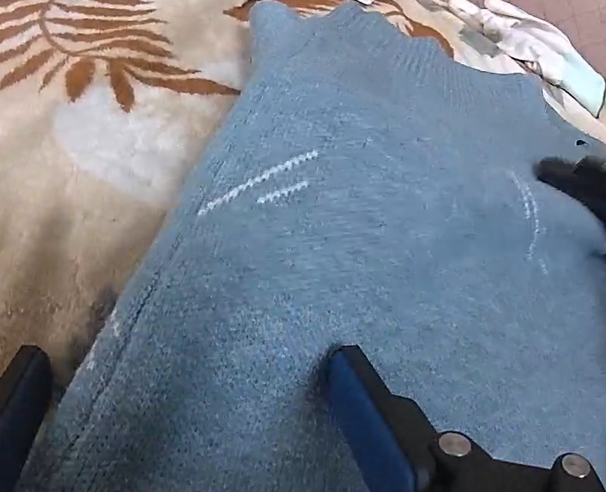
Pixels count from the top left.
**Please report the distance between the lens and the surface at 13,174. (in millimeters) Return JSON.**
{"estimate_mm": 134}

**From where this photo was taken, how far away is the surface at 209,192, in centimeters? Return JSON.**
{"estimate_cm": 12.6}

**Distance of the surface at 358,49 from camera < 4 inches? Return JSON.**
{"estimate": false}

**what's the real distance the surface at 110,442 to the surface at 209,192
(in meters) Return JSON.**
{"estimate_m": 0.072}

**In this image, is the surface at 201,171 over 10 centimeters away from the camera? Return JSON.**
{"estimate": true}

